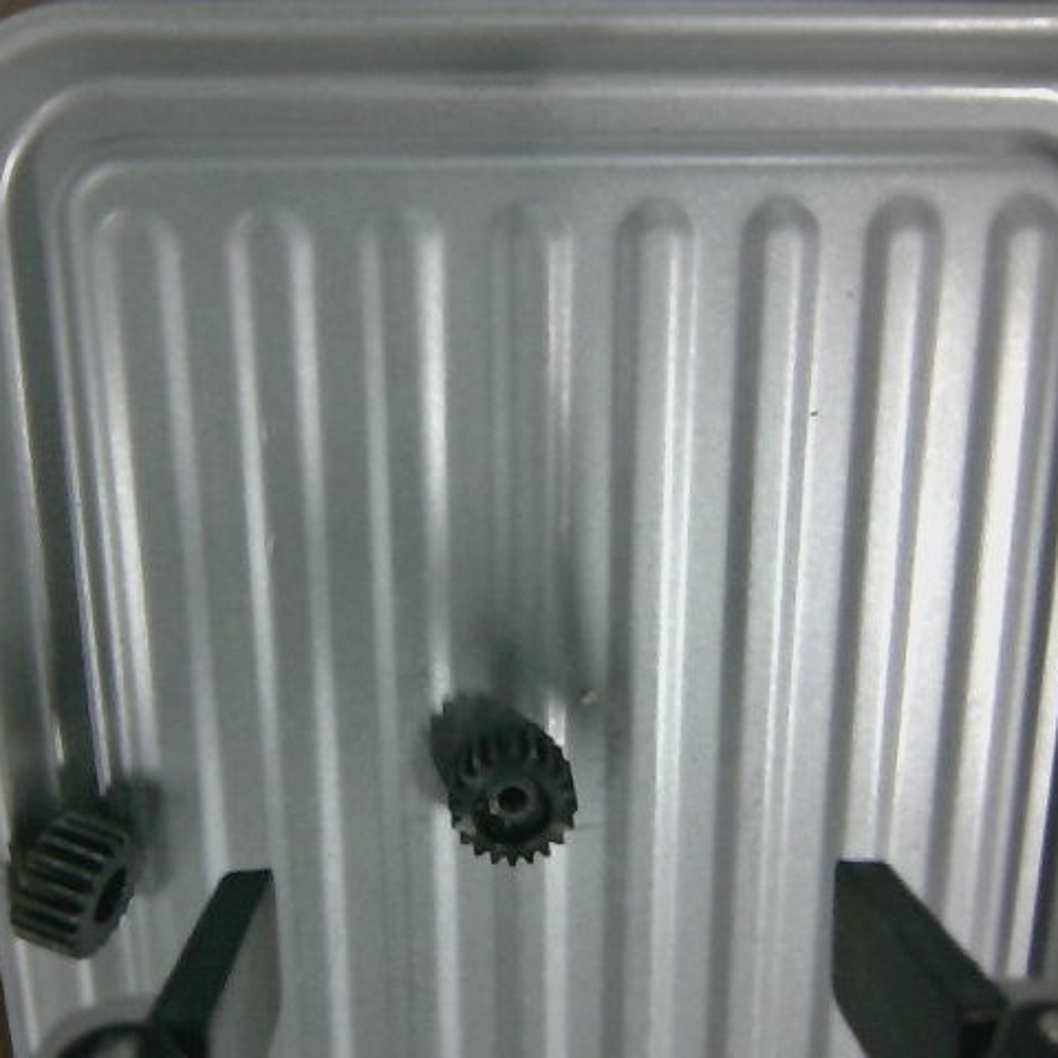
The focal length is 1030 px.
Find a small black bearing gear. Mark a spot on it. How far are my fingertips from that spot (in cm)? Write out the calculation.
Where the fingertips would meet: at (549, 898), depth ≈ 16.0 cm
Small black bearing gear: at (505, 772), depth ≈ 17.0 cm
Ahead = object depth - fingertip depth = 17.0 - 16.0 = 1.0 cm
Right of the fingertips ≈ -0.6 cm
Down from the fingertips ≈ -1.7 cm
Straight-line distance = √(ahead² + right² + down²) = √(1.0² + (-0.6)² + (-1.7)²) = 2.1 cm
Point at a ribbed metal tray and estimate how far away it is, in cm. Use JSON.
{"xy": [682, 380], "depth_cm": 16.9}
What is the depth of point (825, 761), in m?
0.19
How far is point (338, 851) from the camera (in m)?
0.18
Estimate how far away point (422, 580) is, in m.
0.17
